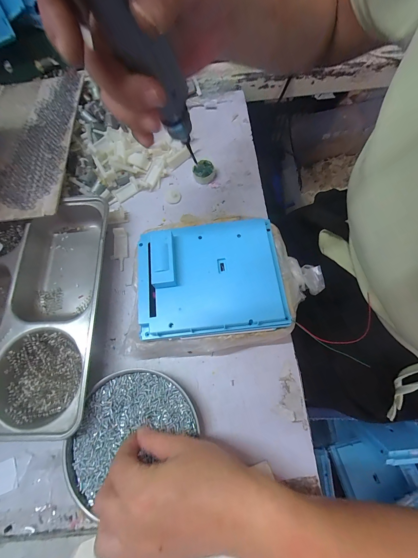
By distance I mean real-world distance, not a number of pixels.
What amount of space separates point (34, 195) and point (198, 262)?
0.242 metres

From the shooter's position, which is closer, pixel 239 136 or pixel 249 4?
pixel 249 4

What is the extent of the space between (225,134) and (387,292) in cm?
33.6

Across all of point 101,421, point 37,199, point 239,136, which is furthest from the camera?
point 239,136

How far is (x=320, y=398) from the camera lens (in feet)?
1.269

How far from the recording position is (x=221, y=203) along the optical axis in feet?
1.207

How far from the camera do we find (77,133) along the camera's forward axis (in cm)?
39.0

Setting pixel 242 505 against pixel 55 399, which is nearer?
pixel 242 505

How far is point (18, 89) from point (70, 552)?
25.81 inches

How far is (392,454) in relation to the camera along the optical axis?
474mm

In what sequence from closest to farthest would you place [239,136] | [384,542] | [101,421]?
[384,542] → [101,421] → [239,136]

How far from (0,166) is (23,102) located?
160 mm

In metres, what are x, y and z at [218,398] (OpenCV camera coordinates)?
(0.011, 0.137, 0.283)

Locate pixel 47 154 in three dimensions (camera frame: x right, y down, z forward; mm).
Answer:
(-228, -176, 349)

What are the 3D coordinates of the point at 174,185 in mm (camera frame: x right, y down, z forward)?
(-53, -146, 382)

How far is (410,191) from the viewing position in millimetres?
199

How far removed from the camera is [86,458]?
0.826 feet

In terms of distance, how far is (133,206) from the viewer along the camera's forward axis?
0.373m

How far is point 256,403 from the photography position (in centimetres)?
28.0

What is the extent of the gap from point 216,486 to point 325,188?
1022mm

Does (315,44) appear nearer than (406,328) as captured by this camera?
No

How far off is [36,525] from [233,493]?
22.3cm

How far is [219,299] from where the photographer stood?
0.854ft
